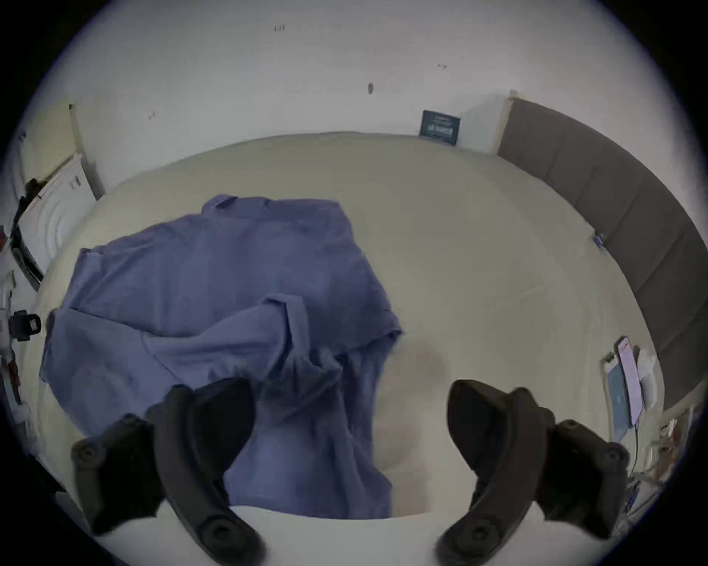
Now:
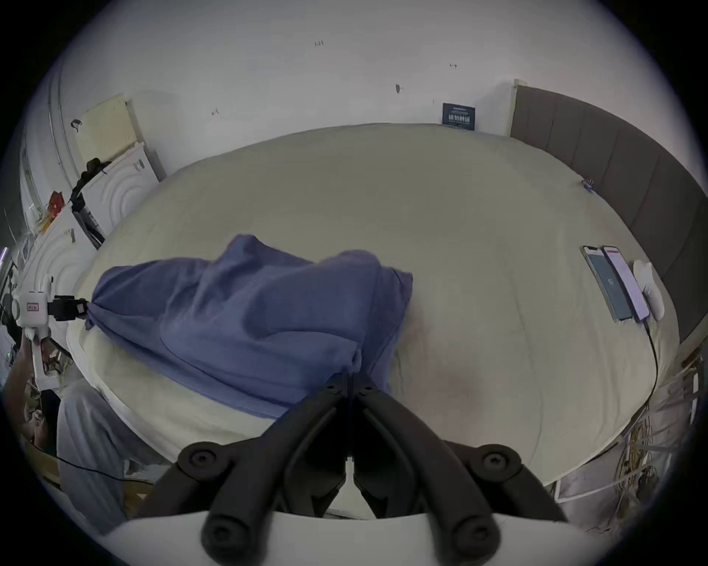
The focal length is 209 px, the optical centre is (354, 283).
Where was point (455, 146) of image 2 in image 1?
[449, 178]
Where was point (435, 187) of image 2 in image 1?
[442, 297]
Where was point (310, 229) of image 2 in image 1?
hidden
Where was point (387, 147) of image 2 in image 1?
[355, 181]
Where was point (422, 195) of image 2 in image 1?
[423, 331]
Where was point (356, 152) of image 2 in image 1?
[306, 191]
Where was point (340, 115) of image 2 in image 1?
[297, 120]
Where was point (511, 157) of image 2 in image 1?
[518, 198]
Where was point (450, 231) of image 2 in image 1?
hidden
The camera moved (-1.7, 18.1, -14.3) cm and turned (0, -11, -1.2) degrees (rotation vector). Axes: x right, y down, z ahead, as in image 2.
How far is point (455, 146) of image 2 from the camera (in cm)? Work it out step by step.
Same point in image 1: (449, 178)
Lens distortion: too large to triangulate
Depth ~ 48.3 cm
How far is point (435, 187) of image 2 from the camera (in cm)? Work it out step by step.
Same point in image 1: (442, 297)
Lens distortion: too large to triangulate
Depth ~ 31.7 cm
